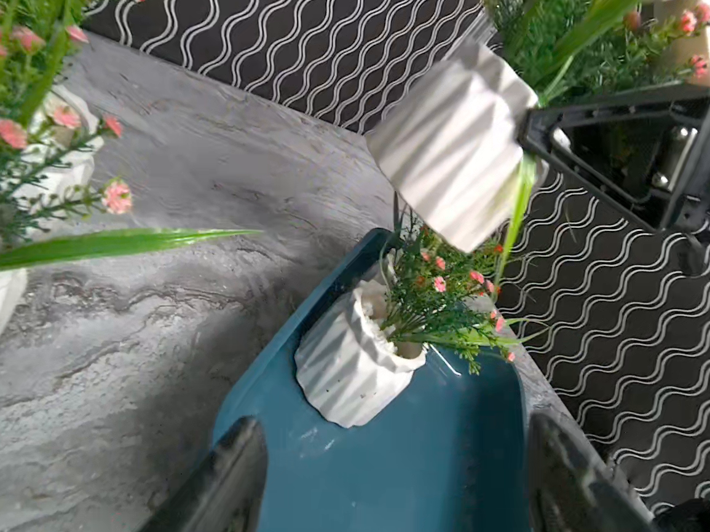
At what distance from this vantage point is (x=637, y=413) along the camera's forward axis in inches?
26.31

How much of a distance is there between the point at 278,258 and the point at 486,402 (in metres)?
0.282

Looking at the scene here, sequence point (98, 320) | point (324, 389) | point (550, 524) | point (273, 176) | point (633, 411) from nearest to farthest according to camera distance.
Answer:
point (550, 524) < point (98, 320) < point (324, 389) < point (273, 176) < point (633, 411)

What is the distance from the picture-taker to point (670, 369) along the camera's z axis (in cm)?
63.3

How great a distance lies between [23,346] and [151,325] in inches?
2.80

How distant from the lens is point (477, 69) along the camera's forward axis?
0.189 meters

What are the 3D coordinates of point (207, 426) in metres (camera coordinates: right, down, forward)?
(-0.097, 0.098, 0.305)

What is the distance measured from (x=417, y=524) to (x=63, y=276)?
1.031 ft

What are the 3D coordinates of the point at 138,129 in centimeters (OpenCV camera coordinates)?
(-21.4, -13.0, 42.4)

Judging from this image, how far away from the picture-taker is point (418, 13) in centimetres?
73.2

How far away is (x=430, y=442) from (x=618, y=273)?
0.483 m

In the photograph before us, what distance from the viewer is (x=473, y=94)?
18.7cm

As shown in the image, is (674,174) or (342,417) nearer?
(674,174)

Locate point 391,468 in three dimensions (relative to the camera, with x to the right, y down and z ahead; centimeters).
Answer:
(3.4, 16.0, 37.7)

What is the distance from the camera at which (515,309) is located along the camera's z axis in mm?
802

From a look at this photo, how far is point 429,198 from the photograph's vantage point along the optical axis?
0.675 ft

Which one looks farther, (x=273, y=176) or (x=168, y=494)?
(x=273, y=176)

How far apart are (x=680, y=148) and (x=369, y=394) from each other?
26.2cm

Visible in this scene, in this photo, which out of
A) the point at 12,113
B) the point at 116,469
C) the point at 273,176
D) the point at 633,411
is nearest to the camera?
the point at 12,113

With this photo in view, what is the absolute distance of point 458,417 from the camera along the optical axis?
0.473 m

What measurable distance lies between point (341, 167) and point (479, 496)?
0.485 metres

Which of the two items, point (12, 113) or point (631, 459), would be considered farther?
point (631, 459)

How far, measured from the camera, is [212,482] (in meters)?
0.081
